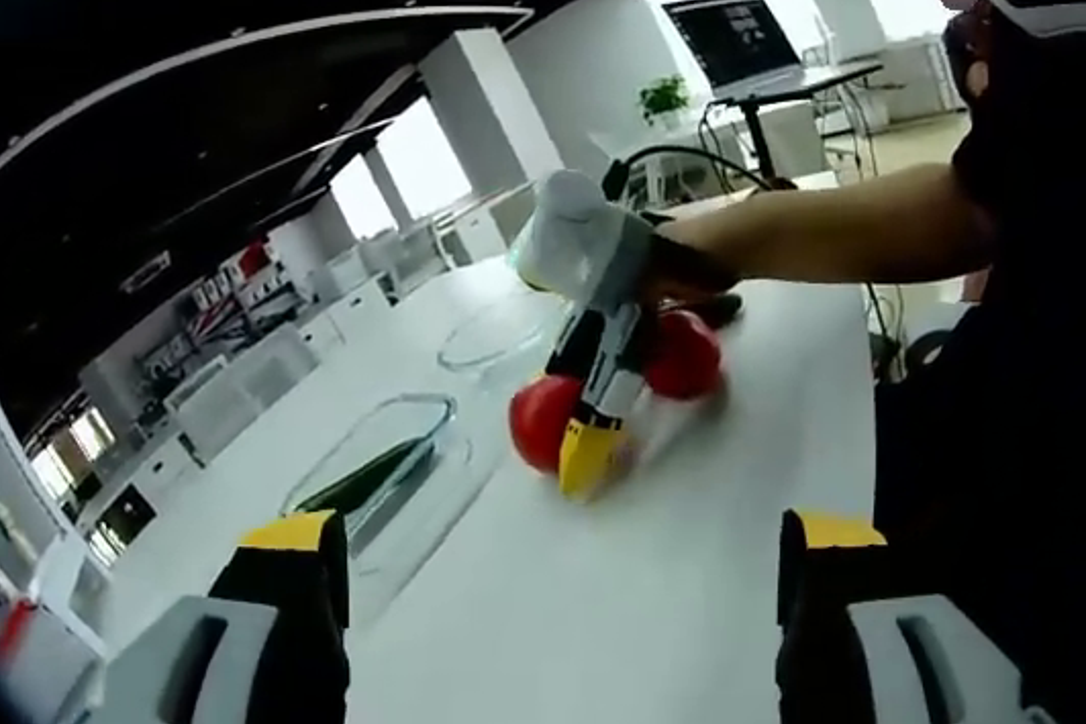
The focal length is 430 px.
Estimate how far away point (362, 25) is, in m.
2.785
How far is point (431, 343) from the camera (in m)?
0.756
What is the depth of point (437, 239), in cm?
288.3
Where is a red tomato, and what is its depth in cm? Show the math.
Pixel: (544, 402)
Edge pixels: (526, 459), (552, 375)
Span in the image = √((552 - 526)² + (459 - 375)²) = 88 px
Real span ≈ 6.2 cm
Depth = focal length · real span / span in the image = 430 · 6.2 / 88 = 30.3 cm
